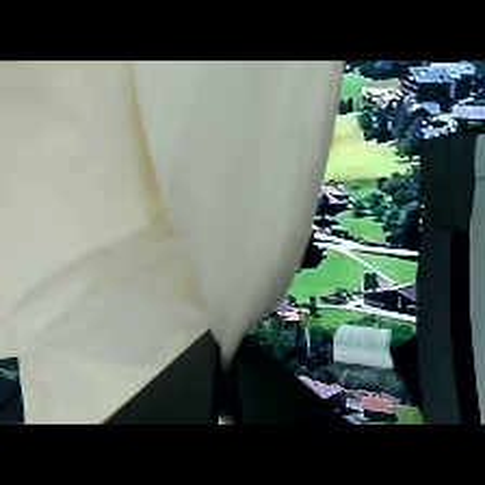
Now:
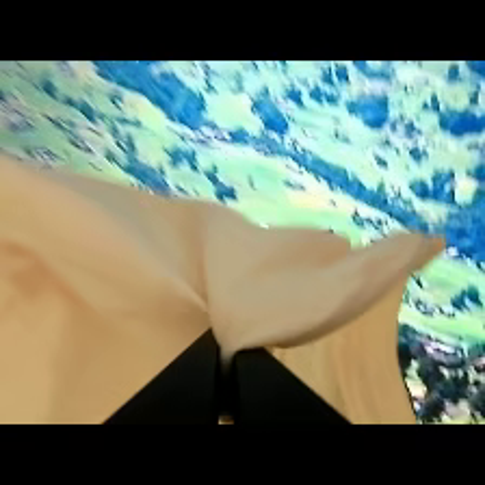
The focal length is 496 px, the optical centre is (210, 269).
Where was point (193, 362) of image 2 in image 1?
on the gripper
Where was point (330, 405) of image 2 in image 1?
on the gripper
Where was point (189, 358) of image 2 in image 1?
on the gripper
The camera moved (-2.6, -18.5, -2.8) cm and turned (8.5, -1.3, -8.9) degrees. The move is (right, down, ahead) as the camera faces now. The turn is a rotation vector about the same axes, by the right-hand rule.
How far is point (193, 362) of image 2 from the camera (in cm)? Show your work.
Match in image 1: it moves with the camera, so can't triangulate
Estimated depth: about 13.6 cm
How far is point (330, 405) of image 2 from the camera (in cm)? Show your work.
Match in image 1: it moves with the camera, so can't triangulate
Estimated depth: about 11.5 cm
